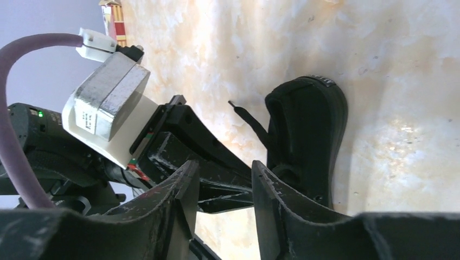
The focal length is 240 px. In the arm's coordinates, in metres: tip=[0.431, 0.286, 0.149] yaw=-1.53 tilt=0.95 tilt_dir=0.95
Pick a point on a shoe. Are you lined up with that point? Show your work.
Shoe: pixel (307, 106)
Going straight down, the gripper lands at: (283, 139)
Offset right in the picture: about 0.009 m
Offset up in the picture: about 0.027 m
Picture right, in the arm's axes = (cos(yaw), sin(yaw)) = (cos(-1.53), sin(-1.53)) = (0.041, -0.999)
Picture up, in the arm's axes = (-sin(yaw), cos(yaw)) = (0.999, 0.041)
Move = offset right * picture right + offset up * picture up = 0.009 * (0.041, -0.999) + 0.027 * (0.999, 0.041) = (0.027, -0.008) m
New position = tip + move = (0.431, 0.286) + (0.027, -0.008) = (0.458, 0.278) m
Distance to move = sqrt(0.027^2 + (-0.008)^2) = 0.028 m
Lined up (within 0.02 m)? 0.028 >= 0.02, so no
